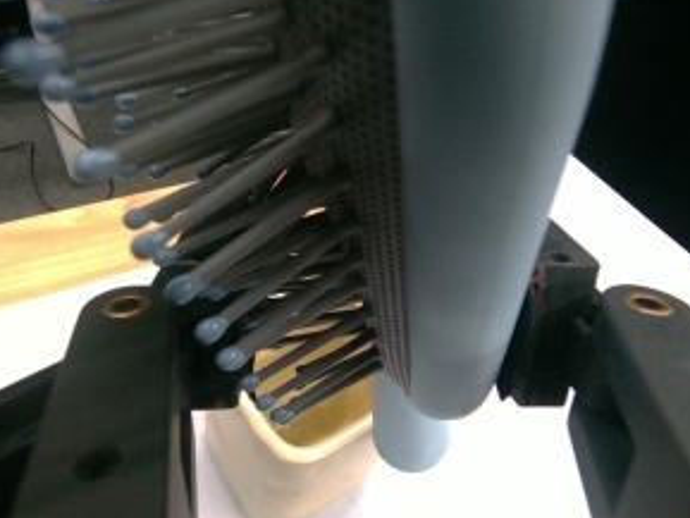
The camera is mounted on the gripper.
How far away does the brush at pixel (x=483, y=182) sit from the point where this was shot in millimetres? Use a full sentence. The camera depth at the brush at pixel (x=483, y=182) is 55 millimeters.
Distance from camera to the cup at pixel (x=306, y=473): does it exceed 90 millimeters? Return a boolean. true
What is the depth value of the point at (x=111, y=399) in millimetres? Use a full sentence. In this image, the depth of the point at (x=111, y=399) is roughly 61 millimeters.
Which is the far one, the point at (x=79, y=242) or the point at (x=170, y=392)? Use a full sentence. Between the point at (x=79, y=242) and the point at (x=170, y=392), the object deeper in the scene is the point at (x=79, y=242).
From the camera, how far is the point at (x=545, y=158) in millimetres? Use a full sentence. The distance between the lens and the point at (x=545, y=158) is 54 millimeters.
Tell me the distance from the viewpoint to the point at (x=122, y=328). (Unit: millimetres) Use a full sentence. The point at (x=122, y=328) appears at a camera distance of 74 millimeters.
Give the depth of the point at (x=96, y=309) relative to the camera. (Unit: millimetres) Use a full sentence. The point at (x=96, y=309) appears at a camera distance of 79 millimeters.
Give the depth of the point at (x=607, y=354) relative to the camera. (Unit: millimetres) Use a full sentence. The point at (x=607, y=354) appears at a camera distance of 77 millimeters.
